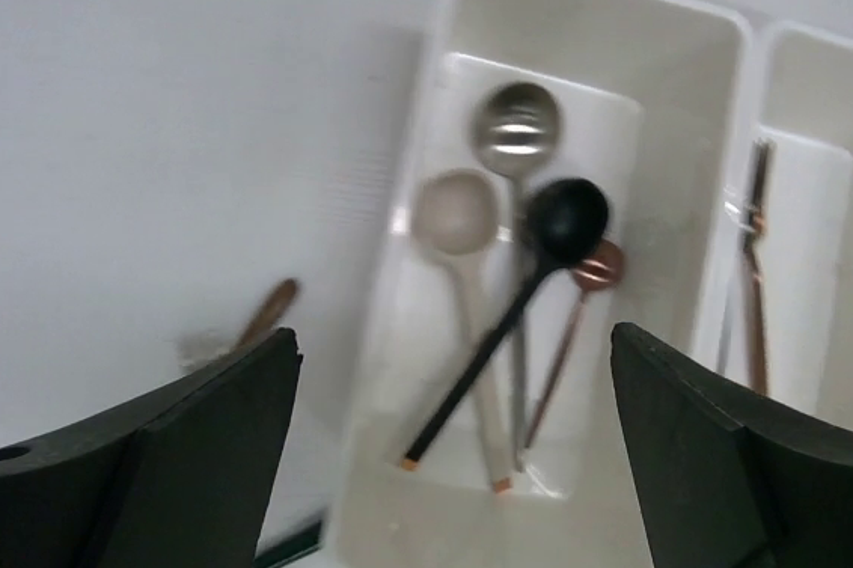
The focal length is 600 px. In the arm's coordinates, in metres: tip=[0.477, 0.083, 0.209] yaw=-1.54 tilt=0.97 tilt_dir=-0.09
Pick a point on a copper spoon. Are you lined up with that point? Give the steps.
Copper spoon: pixel (600, 271)
Going straight down, the gripper lands at: (410, 326)
Offset right in the picture ≈ 0.103 m
Offset up in the picture ≈ 0.028 m
Picture right, in the arm's axes = (cos(yaw), sin(yaw)) = (cos(-1.54), sin(-1.54)) = (0.031, -1.000)
Picture up, in the arm's axes = (-sin(yaw), cos(yaw)) = (1.000, 0.031)
Move = offset right × picture right + offset up × picture up = 0.103 × (0.031, -1.000) + 0.028 × (1.000, 0.031) = (0.031, -0.102) m
New position = tip + move = (0.477, 0.083) + (0.031, -0.102) = (0.508, -0.019) m
Distance to move = √(0.031² + (-0.102)²) = 0.107 m
Lined up (within 0.02 m)? 0.107 ≥ 0.02, so no
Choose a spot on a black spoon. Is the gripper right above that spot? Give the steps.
Black spoon: pixel (567, 216)
Going straight down, the gripper lands at: (410, 326)
Offset right in the picture ≈ 0.078 m
Offset up in the picture ≈ 0.055 m
Picture right, in the arm's axes = (cos(yaw), sin(yaw)) = (cos(-1.54), sin(-1.54)) = (0.031, -1.000)
Picture up, in the arm's axes = (-sin(yaw), cos(yaw)) = (1.000, 0.031)
Move = offset right × picture right + offset up × picture up = 0.078 × (0.031, -1.000) + 0.055 × (1.000, 0.031) = (0.057, -0.076) m
New position = tip + move = (0.477, 0.083) + (0.057, -0.076) = (0.534, 0.007) m
Distance to move = √(0.057² + (-0.076)²) = 0.095 m
Lined up (within 0.02 m)? 0.095 ≥ 0.02, so no
